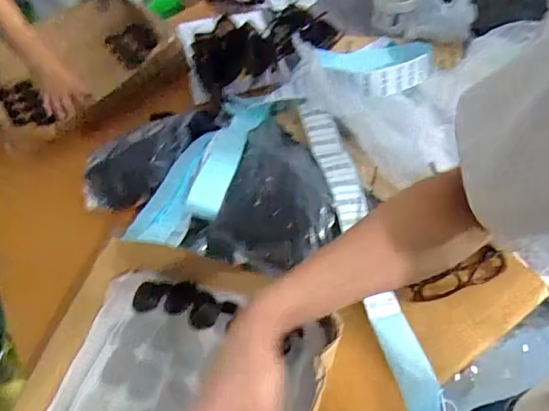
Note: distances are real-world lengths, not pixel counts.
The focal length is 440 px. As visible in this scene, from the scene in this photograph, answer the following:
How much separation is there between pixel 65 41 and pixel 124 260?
0.57m

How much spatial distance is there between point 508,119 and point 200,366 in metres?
0.46

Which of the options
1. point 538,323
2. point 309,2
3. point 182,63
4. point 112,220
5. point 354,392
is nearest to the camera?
point 354,392

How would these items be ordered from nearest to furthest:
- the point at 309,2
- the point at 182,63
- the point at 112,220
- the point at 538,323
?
the point at 538,323 → the point at 112,220 → the point at 182,63 → the point at 309,2

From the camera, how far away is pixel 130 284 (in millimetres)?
609

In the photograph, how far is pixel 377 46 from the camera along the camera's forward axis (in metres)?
0.90

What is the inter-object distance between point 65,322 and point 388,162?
0.51 meters

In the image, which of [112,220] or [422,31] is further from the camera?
[422,31]

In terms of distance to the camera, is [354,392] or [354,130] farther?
[354,130]

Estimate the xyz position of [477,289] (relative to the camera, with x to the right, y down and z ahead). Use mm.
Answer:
(274, 113, 597)

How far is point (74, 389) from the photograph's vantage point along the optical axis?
0.55 meters

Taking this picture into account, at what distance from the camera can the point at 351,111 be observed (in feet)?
2.49

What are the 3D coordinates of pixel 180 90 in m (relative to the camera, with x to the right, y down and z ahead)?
(-0.174, -0.214, 0.820)

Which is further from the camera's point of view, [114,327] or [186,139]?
[186,139]

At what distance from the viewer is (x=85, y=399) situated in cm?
55.0

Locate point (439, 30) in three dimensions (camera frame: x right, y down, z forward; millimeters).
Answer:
(339, -360, 909)

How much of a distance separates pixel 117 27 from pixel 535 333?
103.2 cm

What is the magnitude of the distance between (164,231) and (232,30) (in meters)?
0.42

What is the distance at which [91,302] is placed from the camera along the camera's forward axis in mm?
591

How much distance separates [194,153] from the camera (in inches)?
28.10

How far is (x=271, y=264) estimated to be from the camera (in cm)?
64.3

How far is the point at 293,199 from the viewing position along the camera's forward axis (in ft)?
2.08

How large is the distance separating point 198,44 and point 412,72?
0.42 metres
